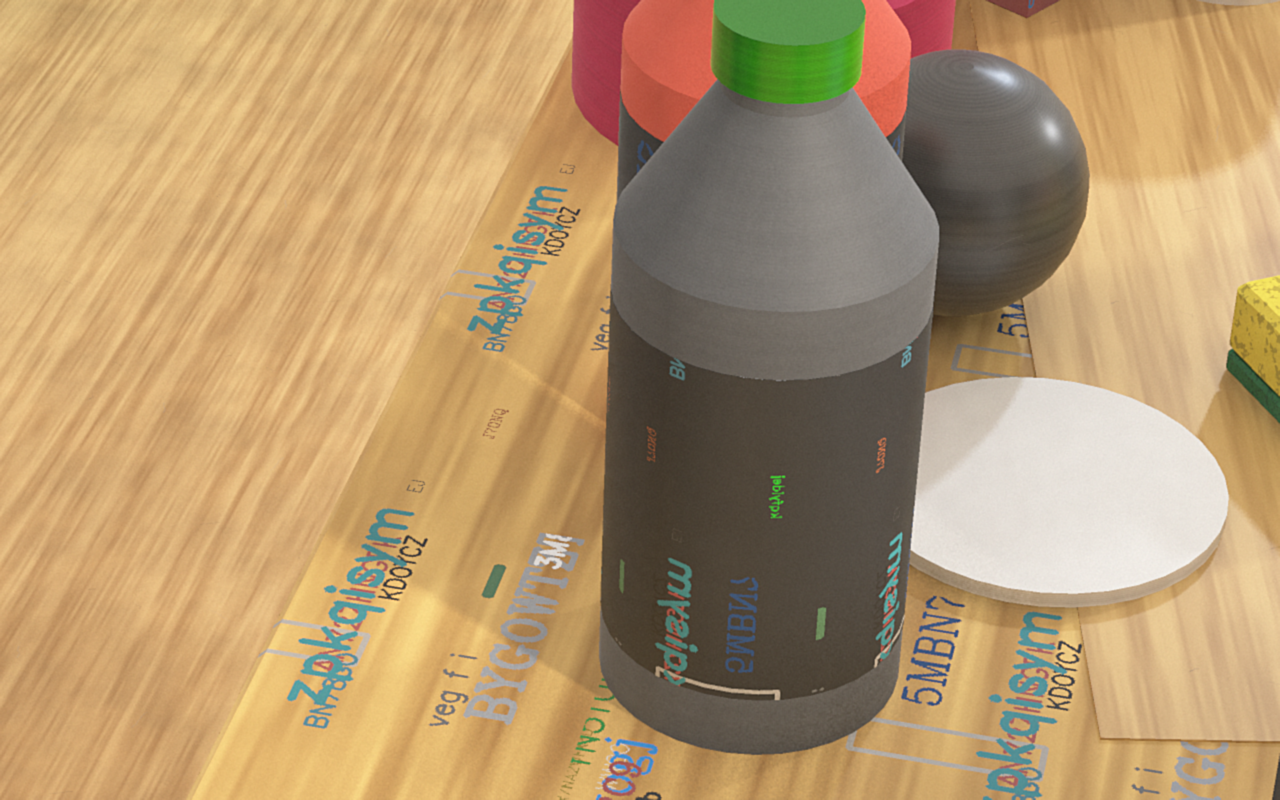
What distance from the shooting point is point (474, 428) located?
0.867 metres

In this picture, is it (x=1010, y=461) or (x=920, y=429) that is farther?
(x=1010, y=461)

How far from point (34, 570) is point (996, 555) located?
1.310 m

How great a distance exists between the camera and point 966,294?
0.886m

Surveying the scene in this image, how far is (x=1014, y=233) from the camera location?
0.875m

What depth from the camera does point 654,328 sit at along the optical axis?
2.365 ft

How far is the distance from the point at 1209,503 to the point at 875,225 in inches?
6.61

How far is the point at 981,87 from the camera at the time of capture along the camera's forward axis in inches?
34.56

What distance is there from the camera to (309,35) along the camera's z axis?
2.594 meters

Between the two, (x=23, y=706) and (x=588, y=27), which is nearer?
(x=588, y=27)

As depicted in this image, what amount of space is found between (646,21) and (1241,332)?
0.177 m

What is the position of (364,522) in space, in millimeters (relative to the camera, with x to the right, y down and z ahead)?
(-64, 28, 834)

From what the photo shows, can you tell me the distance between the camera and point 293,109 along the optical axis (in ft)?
8.220

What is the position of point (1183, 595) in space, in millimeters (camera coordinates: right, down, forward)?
(124, 45, 820)

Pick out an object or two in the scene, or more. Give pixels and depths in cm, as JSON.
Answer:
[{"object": "bottle", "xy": [765, 397], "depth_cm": 71.7}]

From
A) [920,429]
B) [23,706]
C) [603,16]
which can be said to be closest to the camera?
[920,429]

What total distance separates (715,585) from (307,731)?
9.6cm

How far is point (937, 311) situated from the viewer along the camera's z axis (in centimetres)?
89.7
